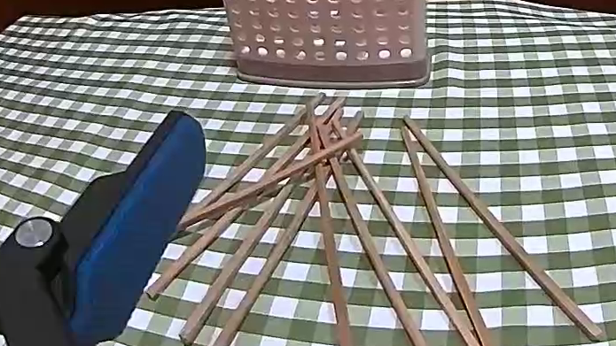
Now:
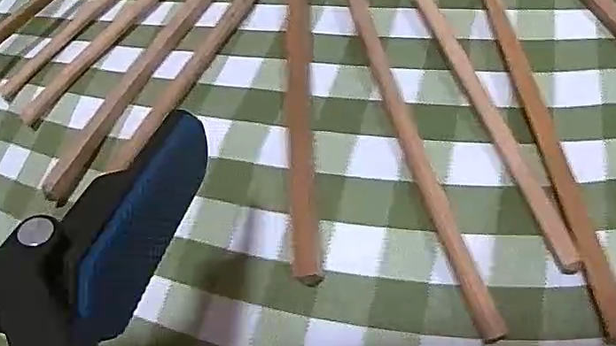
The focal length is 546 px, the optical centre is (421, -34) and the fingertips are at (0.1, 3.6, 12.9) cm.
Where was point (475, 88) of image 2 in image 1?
[433, 284]
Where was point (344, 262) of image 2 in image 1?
out of view
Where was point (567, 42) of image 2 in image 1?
[484, 257]
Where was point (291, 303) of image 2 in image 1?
out of view
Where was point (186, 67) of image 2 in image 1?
[243, 301]
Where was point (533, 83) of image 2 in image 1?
[464, 281]
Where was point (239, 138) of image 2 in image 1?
out of view
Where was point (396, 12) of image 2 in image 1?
[386, 240]
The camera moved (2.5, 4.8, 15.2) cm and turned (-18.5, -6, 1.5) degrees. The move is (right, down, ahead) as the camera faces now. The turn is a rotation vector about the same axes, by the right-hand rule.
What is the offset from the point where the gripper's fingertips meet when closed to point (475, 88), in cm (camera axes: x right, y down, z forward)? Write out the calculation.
In image 1: (433, 284)
Lens distortion: too large to triangulate
Depth by eye: about 15.9 cm
Right of the camera = (x - centre x) * depth / focal length = (475 - 421) * 15.9 / 546 = 1.6 cm
Down from the camera = (y - centre y) * depth / focal length = (88 - (-34)) * 15.9 / 546 = 3.6 cm
Offset = (right, down, depth) - fingertips = (1.6, 3.6, 15.9) - (0.1, 3.6, 12.9) = (1.5, 0.0, 3.0) cm
Between the fingers? no
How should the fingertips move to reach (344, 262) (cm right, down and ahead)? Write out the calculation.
In image 1: out of view, so can't triangulate
Depth by eye: about 12.7 cm
Right of the camera: about -2.0 cm
Down from the camera: about 7.8 cm
Offset = (right, down, depth) - fingertips = (-2.0, 7.8, 12.7) - (0.1, 3.6, 12.9) = (-2.1, 4.2, -0.2) cm
Between the fingers? no
